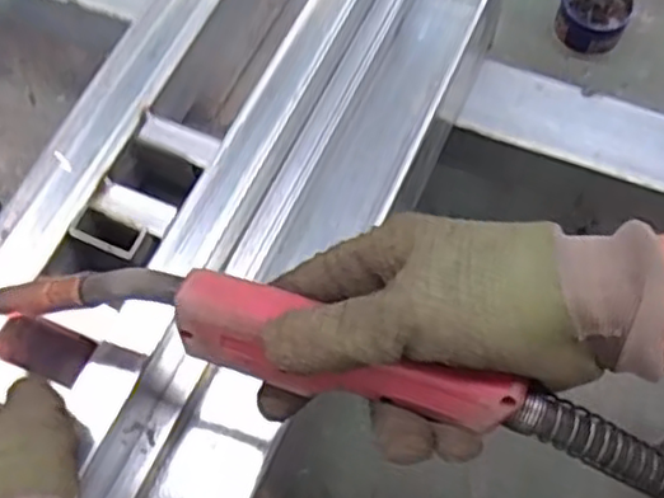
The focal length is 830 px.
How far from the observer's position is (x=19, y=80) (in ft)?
3.04

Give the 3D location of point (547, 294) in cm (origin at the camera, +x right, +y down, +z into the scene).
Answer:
(8.1, 1.7, 30.6)

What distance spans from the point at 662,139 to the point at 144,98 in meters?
0.46

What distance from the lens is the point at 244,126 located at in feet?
1.64

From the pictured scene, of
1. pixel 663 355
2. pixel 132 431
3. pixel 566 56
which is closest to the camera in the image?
pixel 663 355

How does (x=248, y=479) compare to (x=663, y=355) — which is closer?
(x=663, y=355)

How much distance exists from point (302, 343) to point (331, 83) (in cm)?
27.3

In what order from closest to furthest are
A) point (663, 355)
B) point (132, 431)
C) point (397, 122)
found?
point (663, 355) → point (132, 431) → point (397, 122)

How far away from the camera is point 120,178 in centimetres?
49.5

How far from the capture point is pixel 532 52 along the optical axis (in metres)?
0.94

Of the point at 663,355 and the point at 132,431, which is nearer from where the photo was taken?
the point at 663,355

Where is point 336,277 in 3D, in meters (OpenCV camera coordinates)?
(0.002, 0.012, 0.354)

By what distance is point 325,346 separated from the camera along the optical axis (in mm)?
320

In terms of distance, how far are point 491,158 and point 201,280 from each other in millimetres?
451

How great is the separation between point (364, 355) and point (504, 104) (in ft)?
1.56

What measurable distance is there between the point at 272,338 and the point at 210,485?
19.6cm

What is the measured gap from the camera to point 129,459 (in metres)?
0.47

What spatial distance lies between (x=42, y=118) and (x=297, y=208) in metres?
0.49

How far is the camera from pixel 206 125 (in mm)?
558

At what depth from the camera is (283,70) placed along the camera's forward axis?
52.2 centimetres

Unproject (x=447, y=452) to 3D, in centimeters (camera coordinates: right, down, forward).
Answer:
(4.8, 8.5, 34.2)

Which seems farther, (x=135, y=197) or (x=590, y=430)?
(x=135, y=197)

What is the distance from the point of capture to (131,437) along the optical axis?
47.3 centimetres
